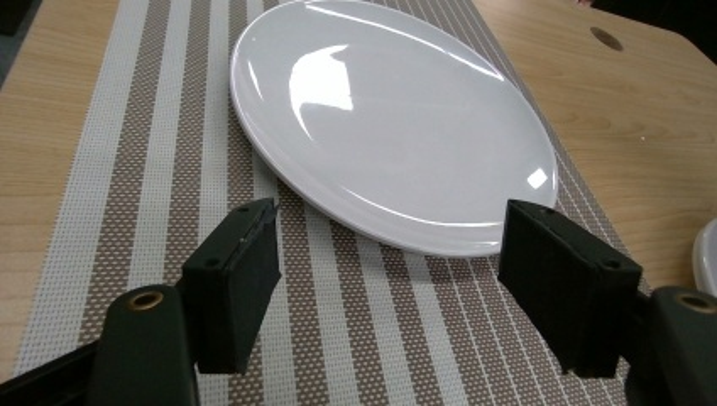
which one is more distant the spot at pixel (186, 315) or the spot at pixel (530, 171)
Answer:
The spot at pixel (530, 171)
What's the camera's distance to the spot at pixel (464, 300)? Answer in centimeters.
Answer:
17.2cm
Tell me which of the spot at pixel (531, 176) and the spot at pixel (313, 168) is more distant from the lens.
Answer:
The spot at pixel (531, 176)
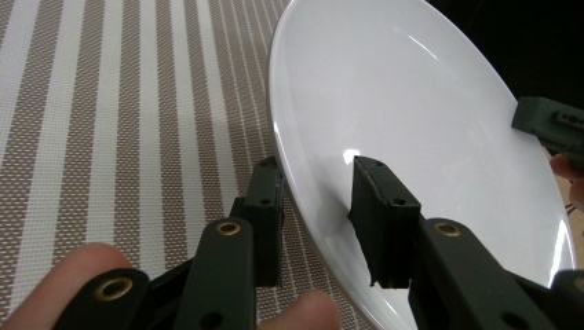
which one is more distant the spot at pixel (132, 235) or the spot at pixel (562, 116)
Answer:
The spot at pixel (562, 116)
What's the camera's distance to the spot at pixel (221, 125)? Answer in centimeters.
Answer:
21.2cm
Tell me which of the spot at pixel (116, 91) and the spot at pixel (338, 146) is more distant from the lens.
Answer:
The spot at pixel (116, 91)
